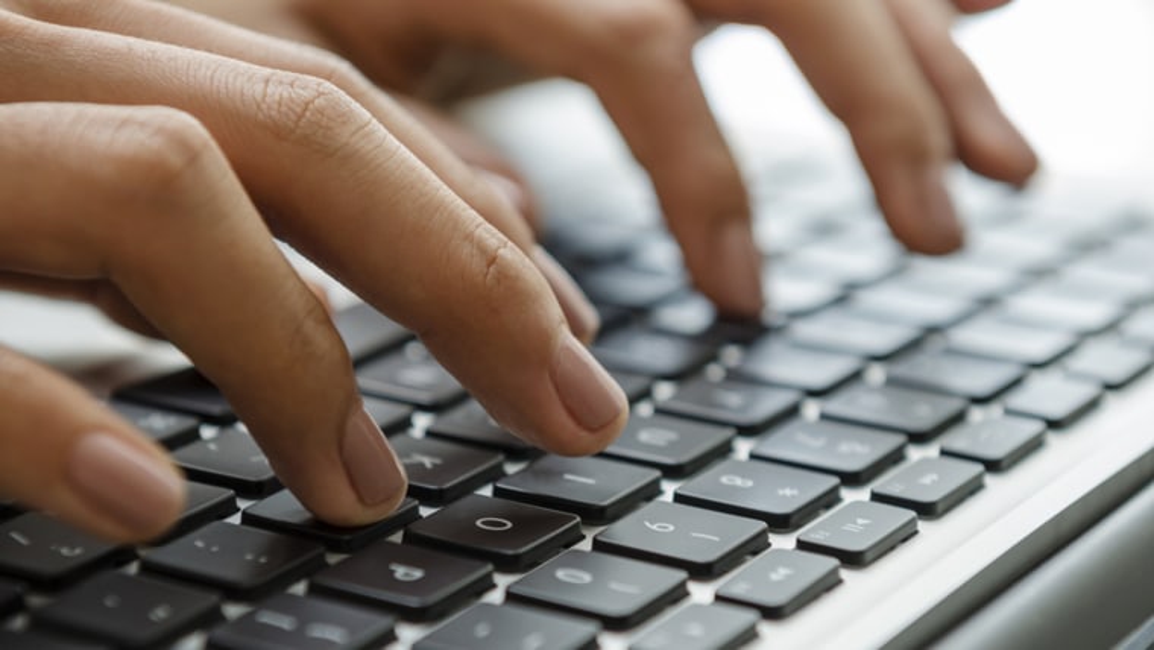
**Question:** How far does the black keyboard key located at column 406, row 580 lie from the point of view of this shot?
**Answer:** That's 24.1 cm.

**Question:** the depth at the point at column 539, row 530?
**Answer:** Somewhere near 25.6 cm.

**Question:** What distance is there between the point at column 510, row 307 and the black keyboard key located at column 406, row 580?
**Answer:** Roughly 4.3 cm in a straight line.

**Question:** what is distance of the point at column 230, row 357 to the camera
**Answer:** Around 25.7 cm.

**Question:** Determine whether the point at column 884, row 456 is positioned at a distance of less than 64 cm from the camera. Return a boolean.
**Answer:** True

